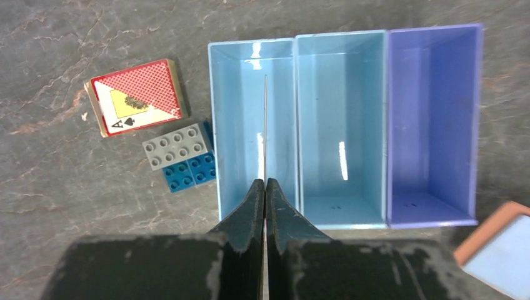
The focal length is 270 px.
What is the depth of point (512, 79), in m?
0.280
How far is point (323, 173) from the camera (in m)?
0.305
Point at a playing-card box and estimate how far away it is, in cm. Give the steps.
Pixel: (137, 94)
Edge pixels: (94, 109), (178, 87)
Apparent size = sqrt((178 - 94)**2 + (109 - 87)**2) = 87 px
True size ~ 9.7 cm
Distance from the camera = focal length * true size / apparent size = 270 * 9.7 / 87 = 30.1 cm
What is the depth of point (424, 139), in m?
0.292
